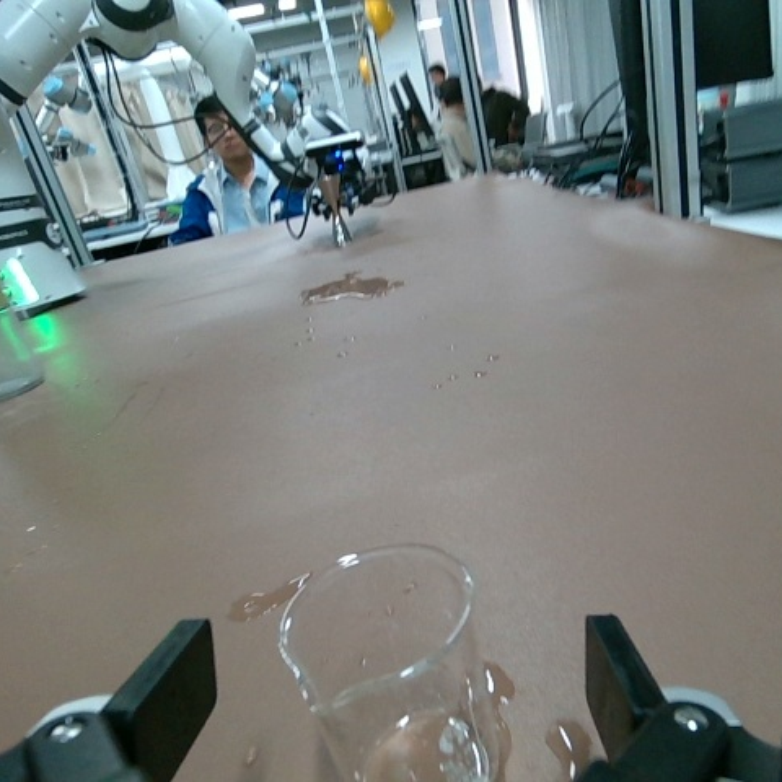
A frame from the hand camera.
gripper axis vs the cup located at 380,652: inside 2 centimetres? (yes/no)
no
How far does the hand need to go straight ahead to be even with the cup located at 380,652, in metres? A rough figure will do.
about 0.06 metres
